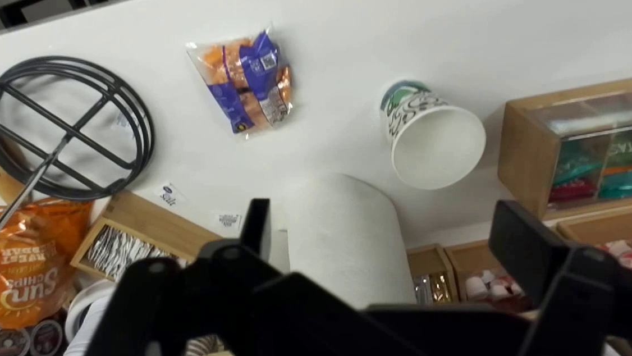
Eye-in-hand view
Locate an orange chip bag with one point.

(24,270)

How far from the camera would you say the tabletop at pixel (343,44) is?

roughly 43.3 cm

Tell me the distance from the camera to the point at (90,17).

roughly 39.1 cm

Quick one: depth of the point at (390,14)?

roughly 42.1 cm

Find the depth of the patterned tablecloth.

no patterned tablecloth in view

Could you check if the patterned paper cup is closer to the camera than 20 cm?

no

